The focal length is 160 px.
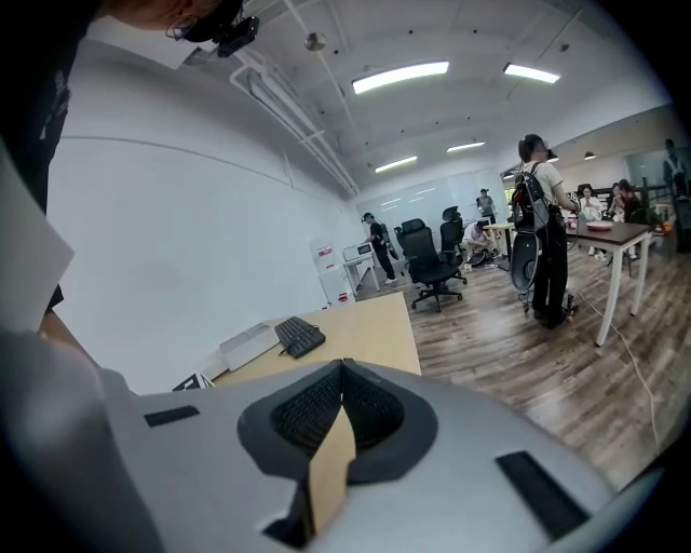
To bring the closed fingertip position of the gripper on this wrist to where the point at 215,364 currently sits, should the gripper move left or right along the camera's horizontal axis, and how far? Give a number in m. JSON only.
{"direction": "left", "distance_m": 0.506}

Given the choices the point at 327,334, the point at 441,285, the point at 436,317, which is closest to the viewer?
the point at 327,334

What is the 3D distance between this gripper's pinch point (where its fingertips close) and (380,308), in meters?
0.64

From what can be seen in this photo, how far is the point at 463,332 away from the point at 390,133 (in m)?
4.51

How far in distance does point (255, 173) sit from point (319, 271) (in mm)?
1336

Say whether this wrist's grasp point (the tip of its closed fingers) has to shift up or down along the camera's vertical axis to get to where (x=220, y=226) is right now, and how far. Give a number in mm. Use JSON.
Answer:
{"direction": "up", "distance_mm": 416}

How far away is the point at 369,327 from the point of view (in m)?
0.59

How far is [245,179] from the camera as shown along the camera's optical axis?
120.4 centimetres

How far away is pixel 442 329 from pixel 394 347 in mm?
1299

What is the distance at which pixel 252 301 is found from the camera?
1063 mm

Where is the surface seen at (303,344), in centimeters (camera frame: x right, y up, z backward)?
(-15.3, -23.9, -57.5)

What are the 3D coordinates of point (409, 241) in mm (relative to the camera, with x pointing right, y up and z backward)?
(838, 497, -2019)

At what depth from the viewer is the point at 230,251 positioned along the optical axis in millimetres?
976

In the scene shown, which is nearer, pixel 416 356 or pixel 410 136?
pixel 416 356

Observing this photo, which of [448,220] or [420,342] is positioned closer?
[420,342]

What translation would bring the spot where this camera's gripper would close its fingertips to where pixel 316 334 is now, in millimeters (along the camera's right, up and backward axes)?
(-104, -160, -509)

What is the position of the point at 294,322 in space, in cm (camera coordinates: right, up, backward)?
(-26.9, -22.6, -82.7)

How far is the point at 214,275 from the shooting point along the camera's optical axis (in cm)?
83.1

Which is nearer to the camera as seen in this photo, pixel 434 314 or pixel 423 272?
pixel 434 314

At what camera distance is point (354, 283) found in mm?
3441

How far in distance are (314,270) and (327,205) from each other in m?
1.79

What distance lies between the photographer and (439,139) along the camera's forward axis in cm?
337.0

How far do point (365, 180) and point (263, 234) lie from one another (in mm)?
4268

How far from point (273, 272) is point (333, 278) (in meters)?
0.85

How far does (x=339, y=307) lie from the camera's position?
2.961 ft

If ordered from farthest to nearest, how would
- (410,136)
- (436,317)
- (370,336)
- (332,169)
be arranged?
(410,136), (332,169), (436,317), (370,336)

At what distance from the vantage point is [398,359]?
386 mm
